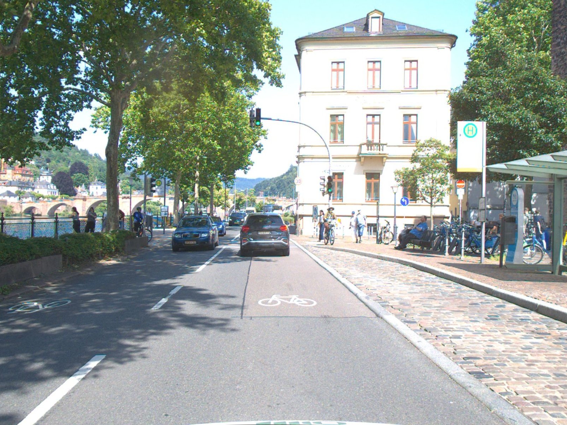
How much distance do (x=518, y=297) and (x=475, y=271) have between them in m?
3.66

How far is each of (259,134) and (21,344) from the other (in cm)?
4066

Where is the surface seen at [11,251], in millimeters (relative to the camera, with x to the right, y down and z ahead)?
(-5958, 817, 12409)

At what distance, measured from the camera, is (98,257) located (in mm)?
19220

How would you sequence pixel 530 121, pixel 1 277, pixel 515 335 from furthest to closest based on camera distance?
pixel 530 121
pixel 1 277
pixel 515 335

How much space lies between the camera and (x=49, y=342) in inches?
272

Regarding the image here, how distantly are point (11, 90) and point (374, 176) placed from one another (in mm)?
27055

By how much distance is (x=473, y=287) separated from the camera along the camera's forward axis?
1148 cm

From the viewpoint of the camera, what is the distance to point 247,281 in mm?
12790

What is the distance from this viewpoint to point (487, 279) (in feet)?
38.5

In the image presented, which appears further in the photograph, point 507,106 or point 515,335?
point 507,106

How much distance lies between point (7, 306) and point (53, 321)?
249cm

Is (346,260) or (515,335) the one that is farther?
(346,260)

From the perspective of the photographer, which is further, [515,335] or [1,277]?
[1,277]

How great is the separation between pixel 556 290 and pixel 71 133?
890 inches

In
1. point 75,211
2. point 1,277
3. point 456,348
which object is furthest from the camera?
point 75,211

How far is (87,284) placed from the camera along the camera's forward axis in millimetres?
13022

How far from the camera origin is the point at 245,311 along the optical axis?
29.0 ft

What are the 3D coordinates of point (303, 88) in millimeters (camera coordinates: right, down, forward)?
(1505, -8936, 43275)

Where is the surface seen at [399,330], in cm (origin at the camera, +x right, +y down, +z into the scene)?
(151, 147, 748)

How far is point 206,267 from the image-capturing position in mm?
15693

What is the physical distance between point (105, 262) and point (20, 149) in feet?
30.9

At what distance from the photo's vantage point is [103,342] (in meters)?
6.77
